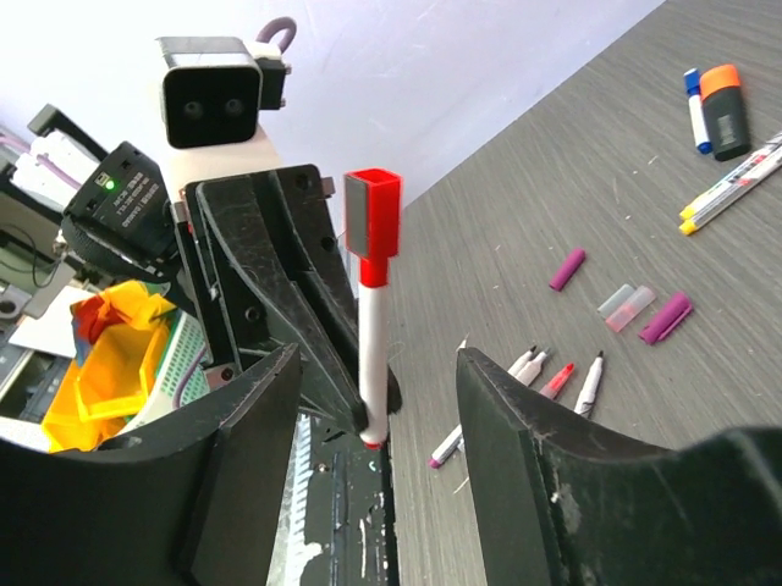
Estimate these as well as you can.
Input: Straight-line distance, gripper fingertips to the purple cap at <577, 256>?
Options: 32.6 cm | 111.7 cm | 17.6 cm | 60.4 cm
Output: 32.6 cm
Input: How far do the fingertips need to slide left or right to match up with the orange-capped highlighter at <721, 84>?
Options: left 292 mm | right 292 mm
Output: right 292 mm
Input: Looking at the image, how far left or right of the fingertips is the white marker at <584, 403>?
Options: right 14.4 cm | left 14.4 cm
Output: right 14.4 cm
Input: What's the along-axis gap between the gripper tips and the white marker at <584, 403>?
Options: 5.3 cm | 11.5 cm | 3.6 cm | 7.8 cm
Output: 7.8 cm
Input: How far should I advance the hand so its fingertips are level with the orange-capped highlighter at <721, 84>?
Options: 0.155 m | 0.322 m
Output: 0.322 m
